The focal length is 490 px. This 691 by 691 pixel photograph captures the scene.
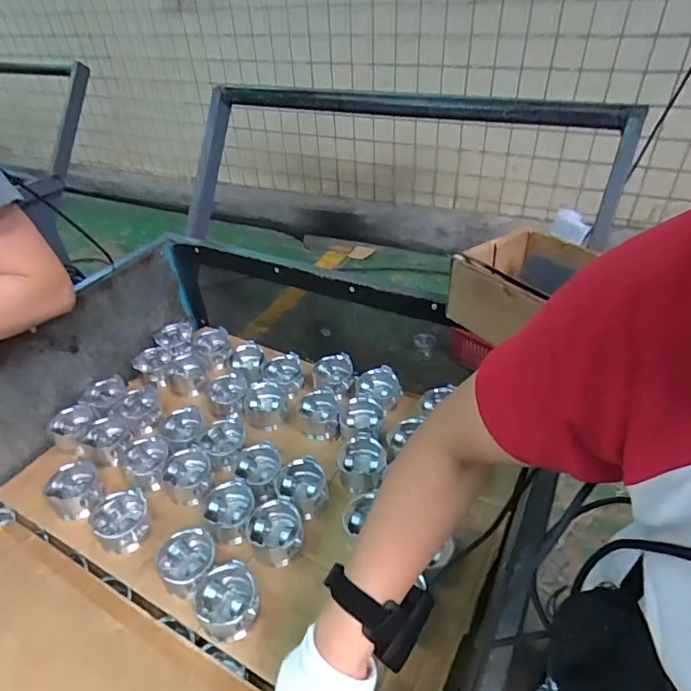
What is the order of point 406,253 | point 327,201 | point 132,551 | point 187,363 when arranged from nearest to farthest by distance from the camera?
point 132,551 < point 187,363 < point 406,253 < point 327,201

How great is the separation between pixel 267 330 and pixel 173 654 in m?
1.312

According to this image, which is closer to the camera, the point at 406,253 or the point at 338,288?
the point at 338,288

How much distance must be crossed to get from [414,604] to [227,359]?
23.97 inches

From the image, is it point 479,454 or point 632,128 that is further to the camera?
point 632,128

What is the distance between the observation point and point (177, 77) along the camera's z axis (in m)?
2.526

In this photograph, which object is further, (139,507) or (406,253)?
(406,253)

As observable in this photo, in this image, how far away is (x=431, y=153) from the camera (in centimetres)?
229.1

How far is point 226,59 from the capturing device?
2.268m

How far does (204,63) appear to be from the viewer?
7.564 feet

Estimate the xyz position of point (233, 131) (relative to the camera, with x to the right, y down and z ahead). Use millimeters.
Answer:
(-551, -1044, 2435)

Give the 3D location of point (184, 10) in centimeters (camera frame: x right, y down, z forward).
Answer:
(-73.9, -153.3, 230.8)

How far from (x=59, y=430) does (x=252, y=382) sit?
32.0cm

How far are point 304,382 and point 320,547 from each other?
1.077ft

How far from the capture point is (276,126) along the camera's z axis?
7.883 feet

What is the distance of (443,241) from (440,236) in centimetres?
3.2

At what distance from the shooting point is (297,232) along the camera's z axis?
2546 millimetres

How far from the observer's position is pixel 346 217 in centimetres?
242.6

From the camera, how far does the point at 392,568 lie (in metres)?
0.390

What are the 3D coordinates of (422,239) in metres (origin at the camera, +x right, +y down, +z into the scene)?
(0.333, -0.460, 2.163)

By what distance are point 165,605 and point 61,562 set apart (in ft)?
0.524

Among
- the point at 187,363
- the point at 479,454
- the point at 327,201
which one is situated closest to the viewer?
the point at 479,454

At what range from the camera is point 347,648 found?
38.9cm
